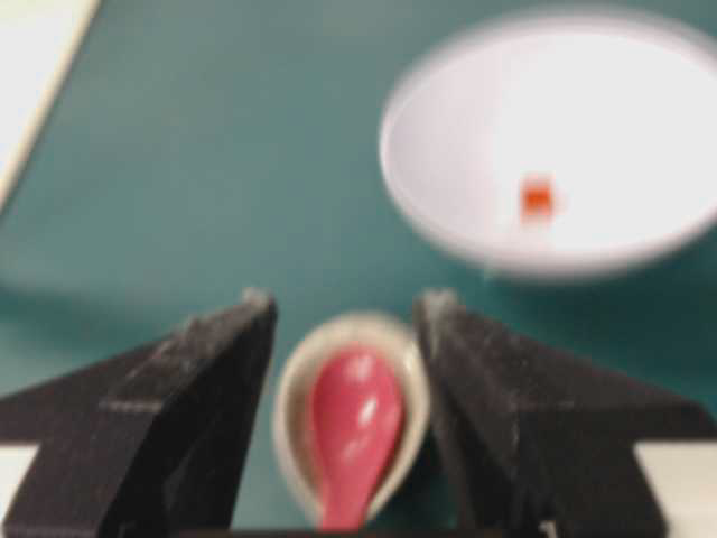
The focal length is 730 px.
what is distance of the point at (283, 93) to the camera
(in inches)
approximately 19.3 in
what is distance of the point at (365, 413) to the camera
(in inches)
approximately 11.5 in
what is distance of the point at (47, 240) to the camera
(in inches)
approximately 17.3 in
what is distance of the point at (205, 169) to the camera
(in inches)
approximately 17.8 in
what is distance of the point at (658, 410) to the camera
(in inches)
approximately 3.2 in
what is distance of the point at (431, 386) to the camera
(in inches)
approximately 5.4 in
